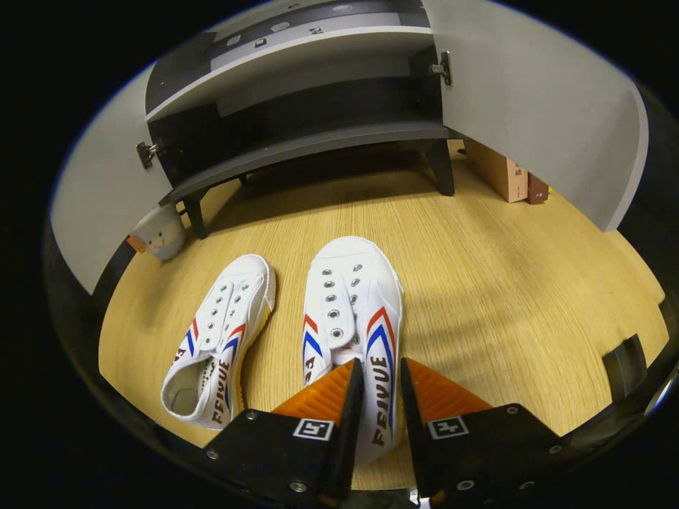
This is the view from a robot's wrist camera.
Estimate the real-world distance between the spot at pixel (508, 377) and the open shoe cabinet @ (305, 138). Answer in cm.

Around 35.0 cm.

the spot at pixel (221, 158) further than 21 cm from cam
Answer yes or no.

yes

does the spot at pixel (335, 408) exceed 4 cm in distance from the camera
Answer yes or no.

yes

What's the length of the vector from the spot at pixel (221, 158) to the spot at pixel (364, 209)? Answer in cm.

Around 30.1 cm.

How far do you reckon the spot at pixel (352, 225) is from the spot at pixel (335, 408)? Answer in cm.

About 22.5 cm.

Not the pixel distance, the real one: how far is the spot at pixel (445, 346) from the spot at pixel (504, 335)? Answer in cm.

4.9 cm

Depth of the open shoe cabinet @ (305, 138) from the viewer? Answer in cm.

The camera is 25.6 cm from the open shoe cabinet @ (305, 138).

